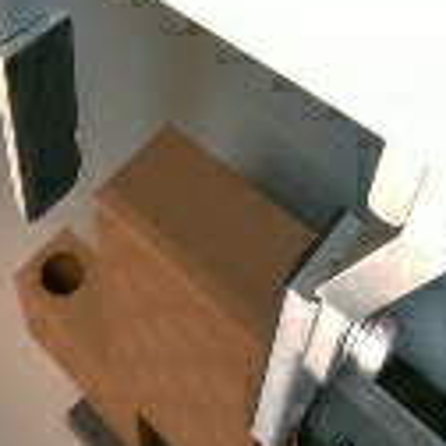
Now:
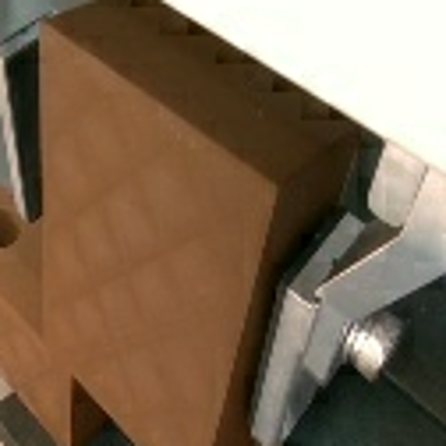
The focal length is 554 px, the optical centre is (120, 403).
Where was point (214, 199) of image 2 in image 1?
[217, 330]
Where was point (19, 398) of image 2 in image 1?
[90, 403]
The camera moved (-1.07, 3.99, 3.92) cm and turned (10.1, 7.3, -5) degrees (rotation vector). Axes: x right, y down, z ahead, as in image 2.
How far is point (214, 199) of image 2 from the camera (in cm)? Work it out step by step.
Same point in image 1: (217, 330)
Lens distortion: small, but non-square pixels can throw off triangulation
Estimated depth ~ 10.0 cm
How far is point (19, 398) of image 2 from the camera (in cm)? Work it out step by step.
Same point in image 1: (90, 403)
Lens distortion: small
With the camera's turn undone = (90, 403) rotated by (-10.1, -7.3, 5) degrees = (13, 497)
Disparity in y = 497 - 398 = 99 px
Pixels from centre = 497 - 403 = 94 px
Depth = (focal length * move down - pixels from centre * move ahead) / disparity = (554 * 3.99 - 94 * 3.92) / 99 = (2210.46 - 368.48) / 99 = 1841.98 / 99 = 18.6 cm
